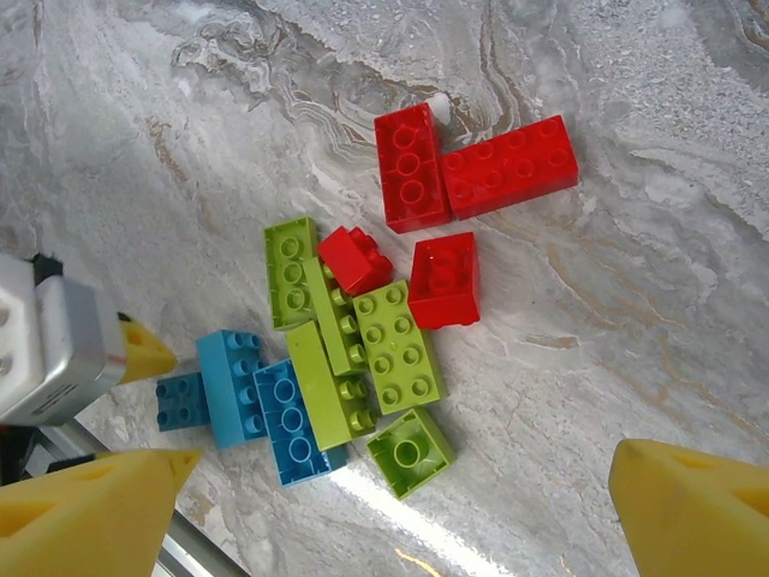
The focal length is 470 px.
If you stood opposite the camera facing the lens, which side is the red lego at (x=526, y=162) on, right or left?
(1) right (2) left
2
If the robot was trying to centre the red lego at (x=526, y=162), did its aim overshoot to the right?
(1) no (2) yes
1
Sorting the red lego at (x=526, y=162) and the small green brick at (x=399, y=351) by pixel row counted from the top, smallest first, which ends up first in the list: the small green brick at (x=399, y=351) or the red lego at (x=526, y=162)?
(1) the small green brick (2) the red lego
2
